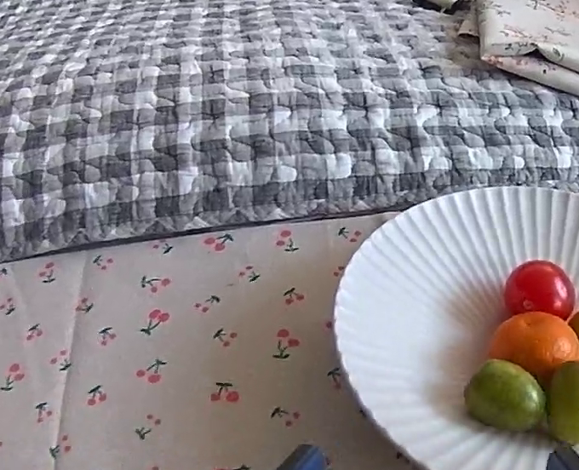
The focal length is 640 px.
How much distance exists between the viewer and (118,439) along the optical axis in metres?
0.285

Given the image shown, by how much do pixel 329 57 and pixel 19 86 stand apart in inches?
9.39

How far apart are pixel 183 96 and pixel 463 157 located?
19.2 centimetres

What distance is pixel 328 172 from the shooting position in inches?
15.65

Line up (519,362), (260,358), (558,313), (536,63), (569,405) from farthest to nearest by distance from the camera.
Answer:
(536,63) > (260,358) > (558,313) > (519,362) > (569,405)

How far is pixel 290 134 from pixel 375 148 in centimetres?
5.5

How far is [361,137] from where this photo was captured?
0.407m

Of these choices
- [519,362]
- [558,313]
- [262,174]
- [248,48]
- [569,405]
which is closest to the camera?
[569,405]

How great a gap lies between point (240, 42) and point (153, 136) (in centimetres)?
12.3

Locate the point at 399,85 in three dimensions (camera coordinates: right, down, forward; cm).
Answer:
(7.4, -10.6, 43.6)

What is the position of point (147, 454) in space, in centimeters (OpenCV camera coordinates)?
(-6.9, 9.8, 27.8)

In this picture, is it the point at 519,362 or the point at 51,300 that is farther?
the point at 51,300

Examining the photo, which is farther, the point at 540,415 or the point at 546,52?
the point at 546,52

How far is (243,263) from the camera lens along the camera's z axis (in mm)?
374

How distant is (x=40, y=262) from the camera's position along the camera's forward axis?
391 millimetres

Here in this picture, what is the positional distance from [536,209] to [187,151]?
0.217m

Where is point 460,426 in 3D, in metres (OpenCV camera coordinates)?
(0.069, 0.079, 0.246)

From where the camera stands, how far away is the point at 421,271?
31.9 centimetres

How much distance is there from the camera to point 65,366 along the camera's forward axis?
0.325 metres

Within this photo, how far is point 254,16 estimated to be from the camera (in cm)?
56.1

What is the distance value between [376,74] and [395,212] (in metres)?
0.114

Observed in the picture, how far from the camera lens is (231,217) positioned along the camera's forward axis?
393 mm

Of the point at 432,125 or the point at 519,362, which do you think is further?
the point at 432,125
